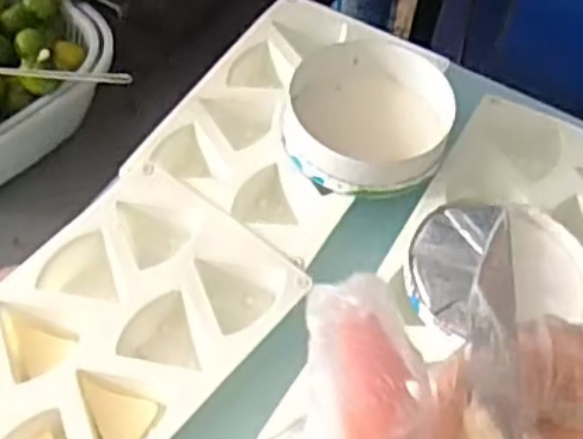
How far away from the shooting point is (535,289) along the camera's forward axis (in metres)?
0.524

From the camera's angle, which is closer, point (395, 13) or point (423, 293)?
point (423, 293)

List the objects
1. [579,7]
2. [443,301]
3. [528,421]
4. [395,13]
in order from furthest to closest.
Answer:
[395,13], [579,7], [443,301], [528,421]

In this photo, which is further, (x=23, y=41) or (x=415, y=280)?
(x=23, y=41)

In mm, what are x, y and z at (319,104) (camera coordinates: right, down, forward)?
(20, -82, 603)

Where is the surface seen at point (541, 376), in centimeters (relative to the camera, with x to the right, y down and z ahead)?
(5.0, 3.1, 17.1)

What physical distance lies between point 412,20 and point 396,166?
26.13 inches

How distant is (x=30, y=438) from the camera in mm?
448

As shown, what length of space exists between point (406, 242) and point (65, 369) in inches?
8.62

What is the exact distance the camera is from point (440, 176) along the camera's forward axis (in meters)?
0.576

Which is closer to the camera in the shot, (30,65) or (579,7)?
(30,65)

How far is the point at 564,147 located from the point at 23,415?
40.1 cm

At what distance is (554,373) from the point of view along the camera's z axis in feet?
0.556

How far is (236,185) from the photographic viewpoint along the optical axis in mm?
550

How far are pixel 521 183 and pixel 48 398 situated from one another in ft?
1.113

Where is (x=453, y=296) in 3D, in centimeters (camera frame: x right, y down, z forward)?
(9.5, 4.5, 49.9)

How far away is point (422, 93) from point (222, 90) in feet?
0.464

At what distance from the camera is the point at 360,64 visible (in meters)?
0.615

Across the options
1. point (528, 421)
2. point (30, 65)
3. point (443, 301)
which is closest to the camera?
point (528, 421)

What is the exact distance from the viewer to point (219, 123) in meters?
0.607

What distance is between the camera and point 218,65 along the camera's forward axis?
2.030 feet

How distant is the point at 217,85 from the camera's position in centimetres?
60.7
